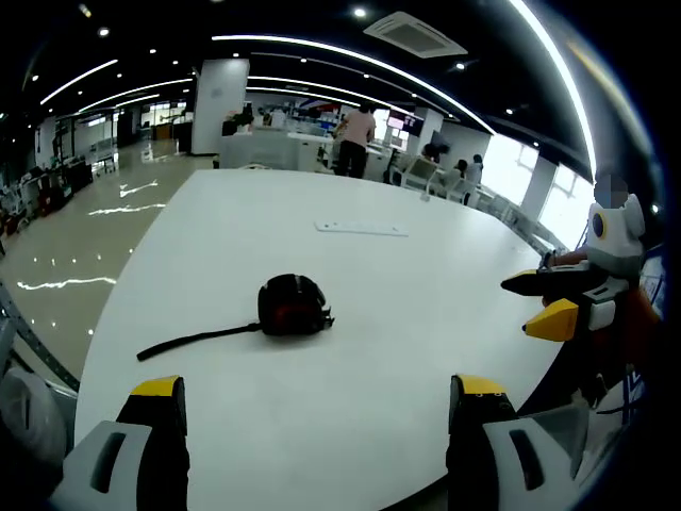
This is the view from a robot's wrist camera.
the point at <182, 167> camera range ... 134.7 inches.
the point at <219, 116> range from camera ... 156.0 inches.
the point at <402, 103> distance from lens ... 217.7 inches.
